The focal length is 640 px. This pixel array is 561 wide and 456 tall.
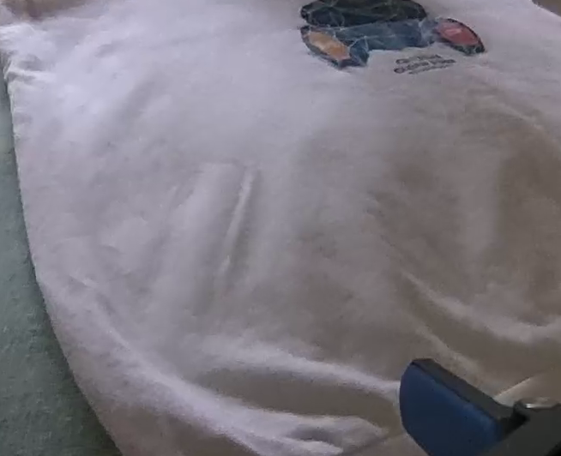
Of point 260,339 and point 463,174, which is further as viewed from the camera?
point 463,174

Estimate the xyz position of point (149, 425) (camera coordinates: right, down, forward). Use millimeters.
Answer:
(-32, 50, 153)

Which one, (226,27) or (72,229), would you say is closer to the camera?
(72,229)

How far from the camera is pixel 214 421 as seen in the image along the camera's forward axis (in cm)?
15.8

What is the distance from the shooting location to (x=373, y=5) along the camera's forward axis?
0.350 metres

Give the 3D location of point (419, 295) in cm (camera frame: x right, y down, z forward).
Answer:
(4.6, 2.2, 20.4)

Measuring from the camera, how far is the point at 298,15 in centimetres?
33.3

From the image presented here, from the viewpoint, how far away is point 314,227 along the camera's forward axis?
0.217m

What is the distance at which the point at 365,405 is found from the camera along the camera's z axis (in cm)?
17.4

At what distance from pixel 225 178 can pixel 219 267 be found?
0.042 m

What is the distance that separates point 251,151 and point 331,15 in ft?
0.435

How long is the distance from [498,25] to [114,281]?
0.910 ft

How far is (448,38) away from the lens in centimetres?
33.3

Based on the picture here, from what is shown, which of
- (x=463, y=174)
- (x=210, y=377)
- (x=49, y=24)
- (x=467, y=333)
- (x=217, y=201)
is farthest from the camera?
(x=49, y=24)

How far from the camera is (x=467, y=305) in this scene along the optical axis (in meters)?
0.206

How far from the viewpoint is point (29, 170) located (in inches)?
8.58

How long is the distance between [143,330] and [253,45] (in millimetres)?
174
